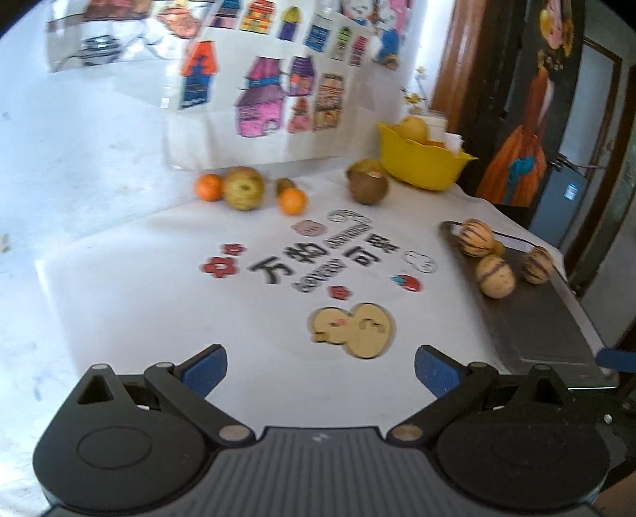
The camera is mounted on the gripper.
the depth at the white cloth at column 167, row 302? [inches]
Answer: 7.9 inches
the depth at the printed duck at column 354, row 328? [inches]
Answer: 8.7 inches
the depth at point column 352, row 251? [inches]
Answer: 12.3 inches
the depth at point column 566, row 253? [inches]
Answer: 70.8 inches
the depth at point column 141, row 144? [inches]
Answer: 9.6 inches
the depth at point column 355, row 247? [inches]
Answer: 12.6 inches
